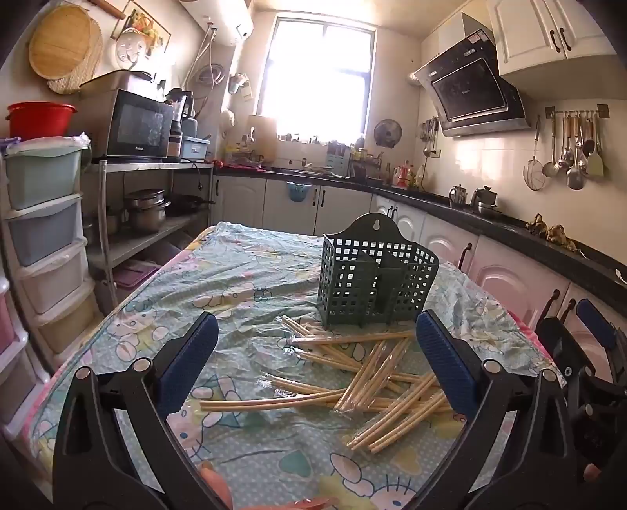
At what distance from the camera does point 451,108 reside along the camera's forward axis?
1.328m

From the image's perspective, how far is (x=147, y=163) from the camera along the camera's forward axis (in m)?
0.801

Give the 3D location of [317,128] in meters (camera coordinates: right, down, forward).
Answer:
(0.044, -1.203, 2.195)

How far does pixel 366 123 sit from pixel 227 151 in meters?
1.383

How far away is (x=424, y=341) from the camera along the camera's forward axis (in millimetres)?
97

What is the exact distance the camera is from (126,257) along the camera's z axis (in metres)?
0.767

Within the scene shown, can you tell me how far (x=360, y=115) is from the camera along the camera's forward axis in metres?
2.178

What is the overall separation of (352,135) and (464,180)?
1.232m

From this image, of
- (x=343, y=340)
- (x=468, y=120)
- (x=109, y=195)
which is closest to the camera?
(x=343, y=340)

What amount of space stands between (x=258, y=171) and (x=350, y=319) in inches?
62.34

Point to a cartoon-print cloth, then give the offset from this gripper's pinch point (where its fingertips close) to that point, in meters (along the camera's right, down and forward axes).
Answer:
(243, 283), offset (-0.126, 0.025, 0.295)

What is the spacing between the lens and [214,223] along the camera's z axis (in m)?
1.794

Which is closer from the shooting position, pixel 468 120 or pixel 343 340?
pixel 343 340

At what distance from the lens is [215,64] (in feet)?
5.023

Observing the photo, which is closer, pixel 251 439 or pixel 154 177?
pixel 251 439

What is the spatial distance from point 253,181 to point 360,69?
1.744 m

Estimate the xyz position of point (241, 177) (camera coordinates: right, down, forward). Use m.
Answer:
(-0.539, -0.545, 1.701)

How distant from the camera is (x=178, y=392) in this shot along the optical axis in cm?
6.3

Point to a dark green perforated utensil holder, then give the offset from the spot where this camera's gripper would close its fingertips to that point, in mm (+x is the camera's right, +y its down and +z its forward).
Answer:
[376,281], offset (90, 9, 204)
